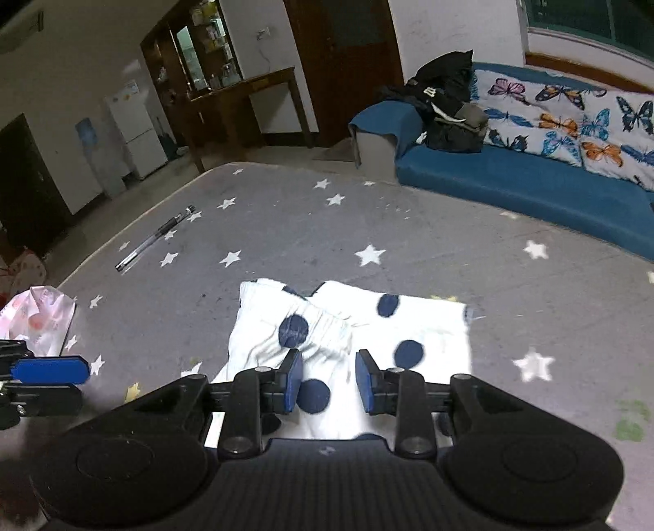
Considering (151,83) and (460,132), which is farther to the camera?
(151,83)

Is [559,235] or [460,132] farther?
[460,132]

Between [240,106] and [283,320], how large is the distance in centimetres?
234.9

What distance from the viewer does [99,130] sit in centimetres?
285.4

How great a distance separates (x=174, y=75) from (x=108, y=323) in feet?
13.69

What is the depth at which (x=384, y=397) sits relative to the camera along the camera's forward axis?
9.3cm

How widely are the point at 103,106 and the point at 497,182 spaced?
4521 millimetres

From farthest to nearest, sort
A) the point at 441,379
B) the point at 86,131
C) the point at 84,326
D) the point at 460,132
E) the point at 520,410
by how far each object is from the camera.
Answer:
the point at 86,131, the point at 460,132, the point at 84,326, the point at 441,379, the point at 520,410

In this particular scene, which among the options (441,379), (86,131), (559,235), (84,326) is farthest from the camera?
(86,131)

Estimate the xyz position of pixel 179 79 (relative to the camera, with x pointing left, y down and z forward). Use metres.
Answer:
(1.873, -2.626, 2.908)

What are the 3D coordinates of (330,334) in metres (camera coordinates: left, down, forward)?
(-0.003, 0.029, 0.178)

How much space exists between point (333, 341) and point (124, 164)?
14.904 ft

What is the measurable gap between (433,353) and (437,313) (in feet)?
0.10

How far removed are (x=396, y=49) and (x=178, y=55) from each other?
9.690 ft

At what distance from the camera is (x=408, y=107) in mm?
1043

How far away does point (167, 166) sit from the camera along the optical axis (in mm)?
3638

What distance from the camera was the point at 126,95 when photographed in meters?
2.69

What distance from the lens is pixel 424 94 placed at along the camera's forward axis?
1075mm

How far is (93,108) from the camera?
264.5 centimetres

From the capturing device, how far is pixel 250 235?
314mm

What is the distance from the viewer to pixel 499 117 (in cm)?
107.7

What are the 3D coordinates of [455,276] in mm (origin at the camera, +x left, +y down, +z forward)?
(-90, -5, 199)

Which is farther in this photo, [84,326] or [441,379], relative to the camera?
[84,326]
